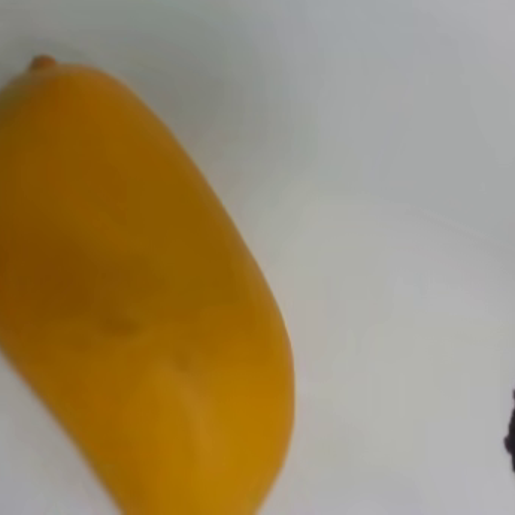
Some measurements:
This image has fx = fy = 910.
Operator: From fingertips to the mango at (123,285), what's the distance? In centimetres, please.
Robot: 7.9 centimetres
